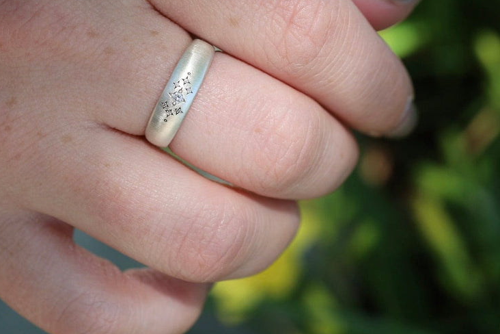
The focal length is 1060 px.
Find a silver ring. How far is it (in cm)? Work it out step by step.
Pixel: (179, 93)
Edges: (154, 144), (204, 41)
Span in the image = sqrt((204 - 154)**2 + (144 - 41)**2) = 114 px
Physical span ~ 2.0 cm
Depth = focal length * physical span / span in the image = 1060 * 2.0 / 114 = 18.6 cm
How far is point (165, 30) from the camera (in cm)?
18.9
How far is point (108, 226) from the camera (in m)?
0.190
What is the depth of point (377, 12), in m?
0.215
